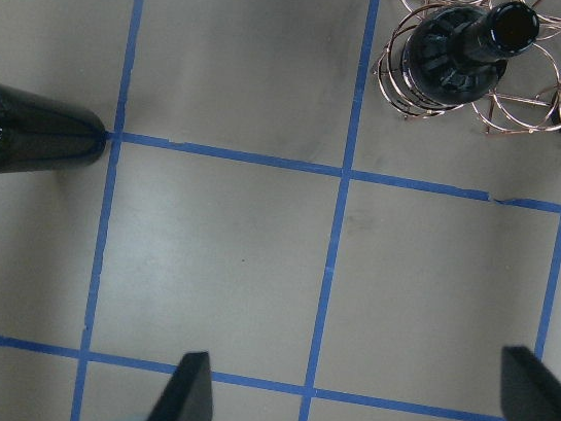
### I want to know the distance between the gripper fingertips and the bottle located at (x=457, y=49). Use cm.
22.4

